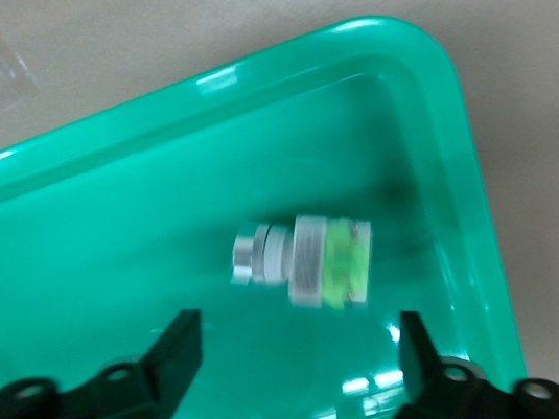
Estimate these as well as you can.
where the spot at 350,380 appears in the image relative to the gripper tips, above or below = below
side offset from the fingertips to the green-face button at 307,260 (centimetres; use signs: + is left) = -0.2
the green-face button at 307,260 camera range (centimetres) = 18.6
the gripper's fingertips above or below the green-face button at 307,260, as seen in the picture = below
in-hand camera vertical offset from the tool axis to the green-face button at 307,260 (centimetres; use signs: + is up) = 2.0
